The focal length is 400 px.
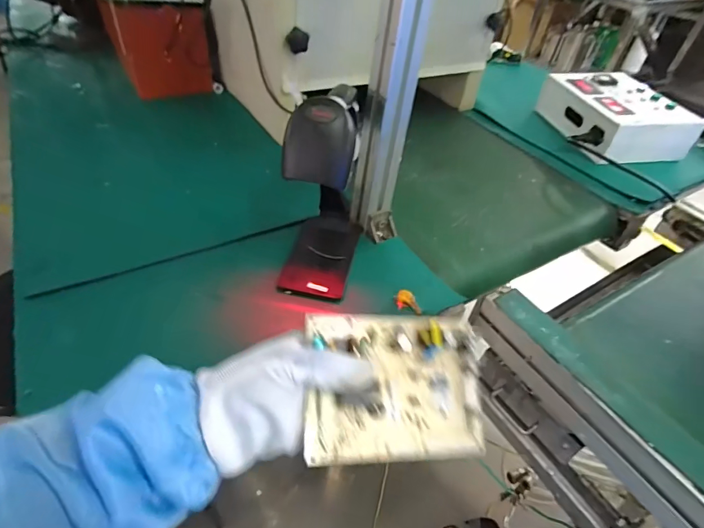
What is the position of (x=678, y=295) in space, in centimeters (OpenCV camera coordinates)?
(41.4, 4.0, 51.2)

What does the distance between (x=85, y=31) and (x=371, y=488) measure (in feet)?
4.933

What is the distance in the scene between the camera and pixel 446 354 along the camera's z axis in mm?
325

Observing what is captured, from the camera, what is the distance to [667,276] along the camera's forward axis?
538 millimetres

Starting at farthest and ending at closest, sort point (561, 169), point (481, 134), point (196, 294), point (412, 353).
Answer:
point (481, 134) → point (561, 169) → point (196, 294) → point (412, 353)

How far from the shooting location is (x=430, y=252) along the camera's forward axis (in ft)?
1.852

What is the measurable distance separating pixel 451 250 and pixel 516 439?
0.845ft

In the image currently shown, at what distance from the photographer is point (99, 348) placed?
0.418 meters

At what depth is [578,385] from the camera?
1.311 ft

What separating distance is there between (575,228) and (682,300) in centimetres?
17.2

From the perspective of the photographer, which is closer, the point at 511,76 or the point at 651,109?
the point at 651,109

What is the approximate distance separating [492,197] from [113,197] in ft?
2.222

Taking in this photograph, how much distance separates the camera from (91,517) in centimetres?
22.1

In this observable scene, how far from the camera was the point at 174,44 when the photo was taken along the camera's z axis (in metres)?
0.874

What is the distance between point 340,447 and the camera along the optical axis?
283mm

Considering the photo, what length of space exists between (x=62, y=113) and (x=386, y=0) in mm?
709

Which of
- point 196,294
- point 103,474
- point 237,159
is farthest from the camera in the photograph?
point 237,159

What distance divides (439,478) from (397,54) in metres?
1.155

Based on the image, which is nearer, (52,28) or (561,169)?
(561,169)

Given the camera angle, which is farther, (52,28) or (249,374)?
(52,28)

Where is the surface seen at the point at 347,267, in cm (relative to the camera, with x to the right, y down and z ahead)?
(-0.6, 0.4, 51.4)

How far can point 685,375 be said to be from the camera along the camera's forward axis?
417 millimetres

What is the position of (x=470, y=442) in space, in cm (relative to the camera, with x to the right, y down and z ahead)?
(9.2, 13.8, 31.2)
